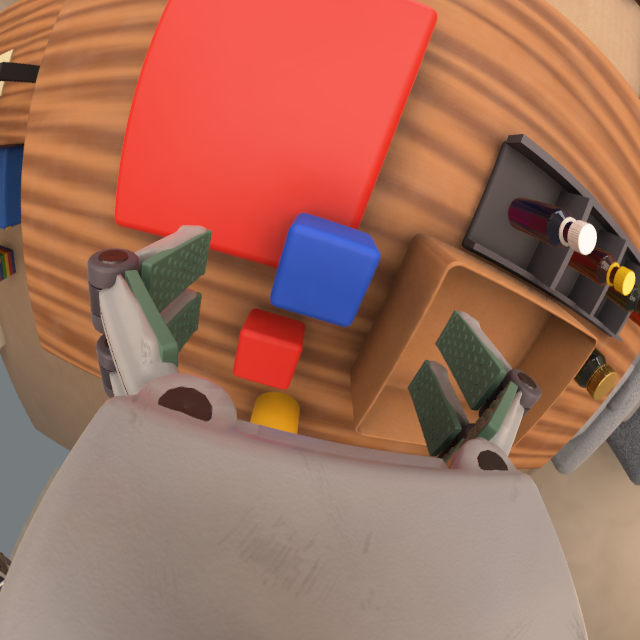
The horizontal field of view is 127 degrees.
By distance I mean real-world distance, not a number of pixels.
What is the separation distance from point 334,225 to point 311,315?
6.4 centimetres

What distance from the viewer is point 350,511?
0.030 meters

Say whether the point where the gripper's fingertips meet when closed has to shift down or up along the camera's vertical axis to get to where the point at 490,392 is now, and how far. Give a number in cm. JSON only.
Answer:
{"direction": "down", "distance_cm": 2.7}

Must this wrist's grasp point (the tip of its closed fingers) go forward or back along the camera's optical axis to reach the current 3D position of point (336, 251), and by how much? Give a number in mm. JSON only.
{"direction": "forward", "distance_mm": 41}

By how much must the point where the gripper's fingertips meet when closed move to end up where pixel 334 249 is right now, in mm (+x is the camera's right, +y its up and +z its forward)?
(7, 42, 40)

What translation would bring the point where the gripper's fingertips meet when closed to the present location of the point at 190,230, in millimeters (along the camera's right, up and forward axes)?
(-51, 34, -30)

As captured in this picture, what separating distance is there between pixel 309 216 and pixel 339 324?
0.256 feet

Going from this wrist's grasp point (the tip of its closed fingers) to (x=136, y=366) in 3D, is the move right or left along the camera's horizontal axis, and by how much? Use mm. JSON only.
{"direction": "left", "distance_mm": 35}

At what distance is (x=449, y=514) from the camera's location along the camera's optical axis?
3.2 centimetres

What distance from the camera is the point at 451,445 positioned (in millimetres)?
103

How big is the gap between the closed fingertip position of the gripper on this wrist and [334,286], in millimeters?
57

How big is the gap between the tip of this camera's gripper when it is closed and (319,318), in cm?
6.6

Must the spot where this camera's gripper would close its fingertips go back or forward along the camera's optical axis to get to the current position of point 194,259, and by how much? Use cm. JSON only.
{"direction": "back", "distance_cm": 2.8}

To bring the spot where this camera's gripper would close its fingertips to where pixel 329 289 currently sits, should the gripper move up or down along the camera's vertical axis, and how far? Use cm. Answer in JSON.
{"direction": "up", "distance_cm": 1.9}

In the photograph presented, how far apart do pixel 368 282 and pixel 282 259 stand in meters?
0.056

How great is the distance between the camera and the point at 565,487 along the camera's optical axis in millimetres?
1514

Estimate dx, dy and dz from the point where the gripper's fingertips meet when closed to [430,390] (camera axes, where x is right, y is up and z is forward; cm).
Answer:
(5.0, -3.3, -0.4)

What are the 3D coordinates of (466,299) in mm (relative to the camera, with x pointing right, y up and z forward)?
(156, 22, 279)

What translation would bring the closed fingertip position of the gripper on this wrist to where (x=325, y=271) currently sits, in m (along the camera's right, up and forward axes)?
(0.002, 0.030, 0.048)

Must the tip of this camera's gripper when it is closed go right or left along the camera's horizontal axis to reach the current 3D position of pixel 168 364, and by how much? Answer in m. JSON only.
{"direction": "left", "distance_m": 0.030}
